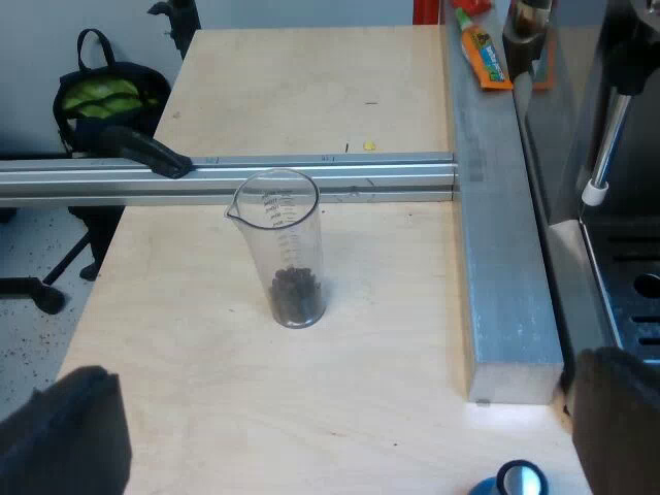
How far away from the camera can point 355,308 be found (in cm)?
46.1

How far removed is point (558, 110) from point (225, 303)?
271mm

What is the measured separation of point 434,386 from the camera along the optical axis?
0.417m

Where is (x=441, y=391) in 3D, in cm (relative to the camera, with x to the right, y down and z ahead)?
(6.8, 8.5, 41.4)

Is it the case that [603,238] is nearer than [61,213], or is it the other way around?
[603,238]

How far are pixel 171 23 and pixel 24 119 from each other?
0.821 metres

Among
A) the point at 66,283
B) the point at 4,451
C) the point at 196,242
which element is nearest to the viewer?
the point at 4,451

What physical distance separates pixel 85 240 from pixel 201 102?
1.065 meters

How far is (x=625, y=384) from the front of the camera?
0.103m

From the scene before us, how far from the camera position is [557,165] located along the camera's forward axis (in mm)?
414

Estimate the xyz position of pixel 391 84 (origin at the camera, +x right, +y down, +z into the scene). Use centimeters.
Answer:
(5.3, -18.1, 63.4)

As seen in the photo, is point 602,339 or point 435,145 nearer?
point 602,339

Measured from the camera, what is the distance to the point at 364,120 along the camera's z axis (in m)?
0.599

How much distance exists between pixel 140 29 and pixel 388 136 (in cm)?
96.0

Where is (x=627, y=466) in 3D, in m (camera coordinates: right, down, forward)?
(0.048, 0.034, 0.104)

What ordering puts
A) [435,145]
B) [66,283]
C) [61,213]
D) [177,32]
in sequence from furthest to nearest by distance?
[61,213] → [66,283] → [177,32] → [435,145]

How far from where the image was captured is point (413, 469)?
1.253 ft

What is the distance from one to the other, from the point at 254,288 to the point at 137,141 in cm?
16.1

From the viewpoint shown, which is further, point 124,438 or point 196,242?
point 196,242

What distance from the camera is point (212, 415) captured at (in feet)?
1.359

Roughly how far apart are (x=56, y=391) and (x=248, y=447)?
1.027ft

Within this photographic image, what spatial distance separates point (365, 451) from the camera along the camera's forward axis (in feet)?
1.285

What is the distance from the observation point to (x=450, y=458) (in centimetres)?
38.5
